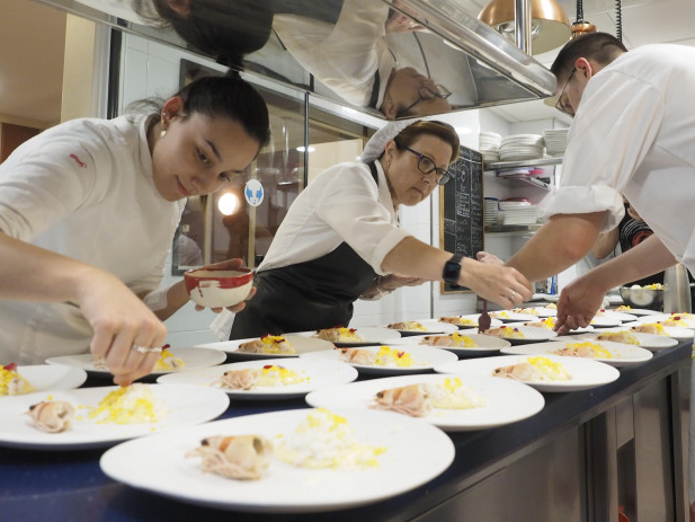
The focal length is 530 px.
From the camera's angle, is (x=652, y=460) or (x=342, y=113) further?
(x=342, y=113)

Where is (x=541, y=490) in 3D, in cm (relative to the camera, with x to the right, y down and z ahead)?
(41, 48, 108)

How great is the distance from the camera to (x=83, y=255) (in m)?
1.58

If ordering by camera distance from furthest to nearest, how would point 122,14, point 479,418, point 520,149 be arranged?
1. point 520,149
2. point 122,14
3. point 479,418

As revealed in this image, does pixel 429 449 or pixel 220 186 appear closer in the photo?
pixel 429 449

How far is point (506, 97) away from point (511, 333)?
96cm

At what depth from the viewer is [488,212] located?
6.09 metres

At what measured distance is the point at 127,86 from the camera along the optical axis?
3.07 metres

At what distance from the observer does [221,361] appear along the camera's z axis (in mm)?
1370

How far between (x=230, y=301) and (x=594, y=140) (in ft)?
3.62

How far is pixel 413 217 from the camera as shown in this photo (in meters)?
5.41

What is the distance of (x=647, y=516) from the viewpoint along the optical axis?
1.69 meters

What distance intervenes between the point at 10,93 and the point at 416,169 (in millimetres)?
5985

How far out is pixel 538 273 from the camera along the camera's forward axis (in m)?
1.63

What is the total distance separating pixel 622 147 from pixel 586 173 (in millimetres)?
115

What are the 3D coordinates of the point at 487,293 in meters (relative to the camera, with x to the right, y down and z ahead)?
(0.45, 0.10, 1.67)

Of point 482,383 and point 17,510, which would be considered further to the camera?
point 482,383

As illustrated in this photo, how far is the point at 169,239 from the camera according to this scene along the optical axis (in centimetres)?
182

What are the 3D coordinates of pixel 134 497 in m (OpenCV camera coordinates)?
(-0.24, 0.27, 0.61)

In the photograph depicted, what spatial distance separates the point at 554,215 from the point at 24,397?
1405 mm

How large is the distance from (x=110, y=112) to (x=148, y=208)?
1.65 metres

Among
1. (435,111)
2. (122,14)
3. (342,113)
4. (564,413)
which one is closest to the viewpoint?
(564,413)

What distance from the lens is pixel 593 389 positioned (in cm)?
114
